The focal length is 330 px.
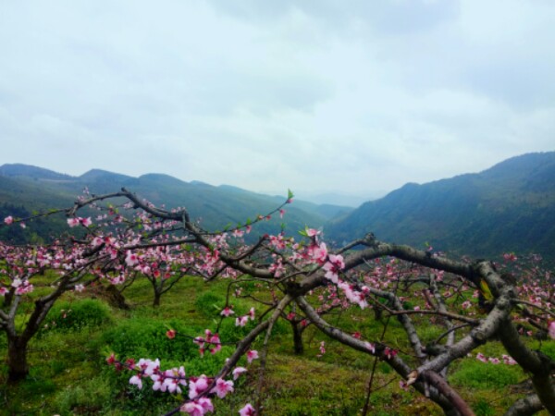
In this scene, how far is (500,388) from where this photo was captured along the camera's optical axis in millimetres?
9539

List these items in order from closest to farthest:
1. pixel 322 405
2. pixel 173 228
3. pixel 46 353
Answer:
pixel 173 228
pixel 322 405
pixel 46 353

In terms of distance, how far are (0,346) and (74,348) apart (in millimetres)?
2368

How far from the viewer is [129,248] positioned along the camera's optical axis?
3.54m

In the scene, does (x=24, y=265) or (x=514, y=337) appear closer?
(x=514, y=337)

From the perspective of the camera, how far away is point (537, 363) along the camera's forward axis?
3.41 meters

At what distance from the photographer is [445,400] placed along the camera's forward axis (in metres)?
3.60

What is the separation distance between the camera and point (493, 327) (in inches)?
101

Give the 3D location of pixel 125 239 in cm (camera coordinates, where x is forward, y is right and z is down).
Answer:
(1193, -545, 114)

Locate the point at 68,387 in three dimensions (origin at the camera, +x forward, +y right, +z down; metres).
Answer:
(7.76, -4.86, 4.19)

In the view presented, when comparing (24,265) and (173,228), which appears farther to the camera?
(24,265)

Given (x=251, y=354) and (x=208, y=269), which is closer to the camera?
(x=251, y=354)

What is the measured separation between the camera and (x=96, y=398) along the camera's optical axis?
24.1 ft

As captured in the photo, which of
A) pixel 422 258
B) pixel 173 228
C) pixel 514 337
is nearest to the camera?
pixel 514 337

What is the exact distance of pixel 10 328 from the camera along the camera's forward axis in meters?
7.80

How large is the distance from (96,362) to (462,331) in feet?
55.4

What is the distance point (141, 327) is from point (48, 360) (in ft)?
8.36

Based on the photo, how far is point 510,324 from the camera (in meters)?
3.13

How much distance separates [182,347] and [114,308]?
8.91 metres

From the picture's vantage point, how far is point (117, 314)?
15.7 meters

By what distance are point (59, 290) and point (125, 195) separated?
249cm

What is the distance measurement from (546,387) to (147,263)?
663 centimetres

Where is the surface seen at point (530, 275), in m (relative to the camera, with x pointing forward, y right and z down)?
(20.83, 15.82, 4.19)
